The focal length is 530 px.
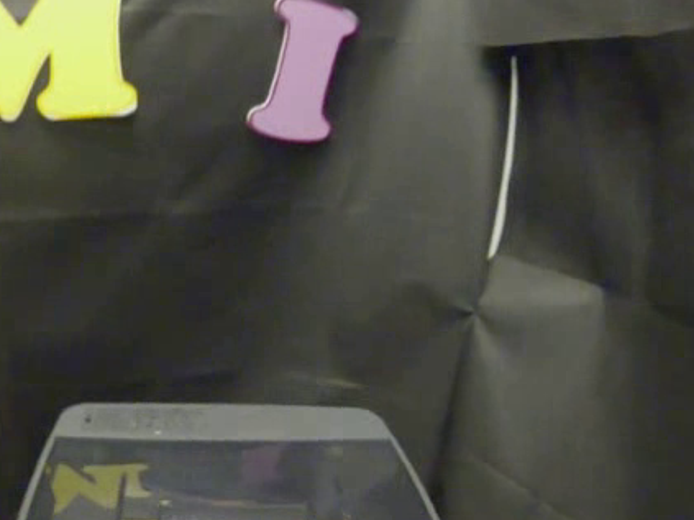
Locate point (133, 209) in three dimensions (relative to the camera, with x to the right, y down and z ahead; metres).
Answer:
(-0.197, -0.060, 0.470)

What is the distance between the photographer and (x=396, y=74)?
0.509 m

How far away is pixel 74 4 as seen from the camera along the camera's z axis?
0.393 metres

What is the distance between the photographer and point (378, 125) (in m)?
0.521

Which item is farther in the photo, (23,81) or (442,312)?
(442,312)

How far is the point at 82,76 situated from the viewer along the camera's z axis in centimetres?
41.7

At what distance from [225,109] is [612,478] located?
59.4cm

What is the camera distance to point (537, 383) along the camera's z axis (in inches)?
21.99

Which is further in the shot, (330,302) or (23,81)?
(330,302)

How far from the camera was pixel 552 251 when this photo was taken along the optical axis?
552 mm

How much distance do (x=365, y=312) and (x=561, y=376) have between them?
24.3 centimetres

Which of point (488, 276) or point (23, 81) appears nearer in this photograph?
point (23, 81)

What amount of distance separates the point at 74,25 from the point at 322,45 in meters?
0.230

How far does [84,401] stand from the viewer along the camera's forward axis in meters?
0.483

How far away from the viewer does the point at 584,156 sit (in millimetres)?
525

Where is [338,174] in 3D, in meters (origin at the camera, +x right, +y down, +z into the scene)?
(-0.005, -0.098, 0.525)

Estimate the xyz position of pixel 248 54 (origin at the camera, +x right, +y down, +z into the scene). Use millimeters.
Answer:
(-78, -227, 464)

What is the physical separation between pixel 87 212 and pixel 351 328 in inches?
11.75

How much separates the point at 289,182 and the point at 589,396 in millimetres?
418

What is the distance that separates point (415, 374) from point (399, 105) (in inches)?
12.92

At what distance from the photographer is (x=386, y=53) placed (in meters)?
0.501
